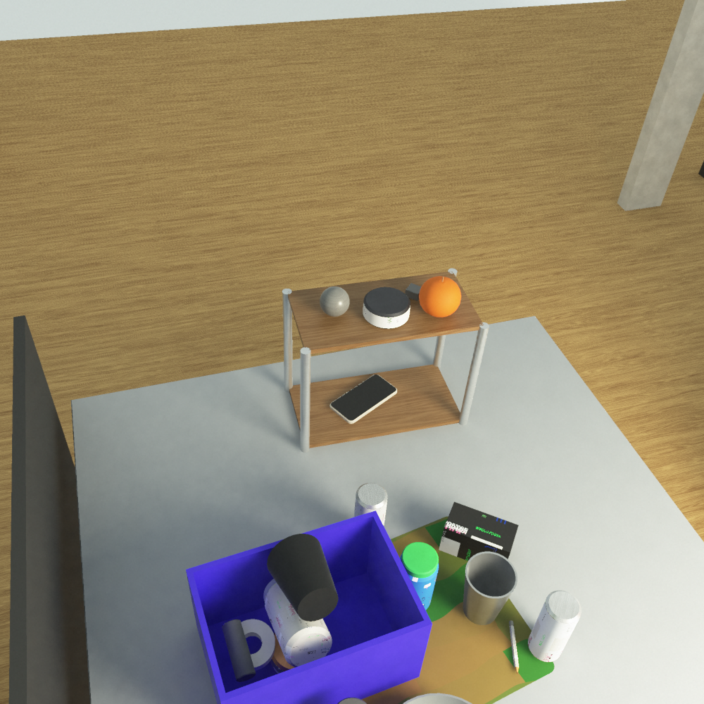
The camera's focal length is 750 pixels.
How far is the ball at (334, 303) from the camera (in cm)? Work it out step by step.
Actual size ≈ 5.3 cm
Opposite edges: (334, 286), (334, 316)
Apparent size = 316 - 286 = 30 px
Depth = focal length × actual size / apparent size = 750 × 5.3 / 30 = 132.5 cm
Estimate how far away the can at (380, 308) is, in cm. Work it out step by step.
Actual size ≈ 8.2 cm
Opposite edges: (363, 308), (409, 308)
Apparent size = 409 - 363 = 46 px
Depth = focal length × actual size / apparent size = 750 × 8.2 / 46 = 133.7 cm
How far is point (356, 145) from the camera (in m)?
3.796
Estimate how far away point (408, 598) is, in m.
1.089
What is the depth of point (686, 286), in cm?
305.5
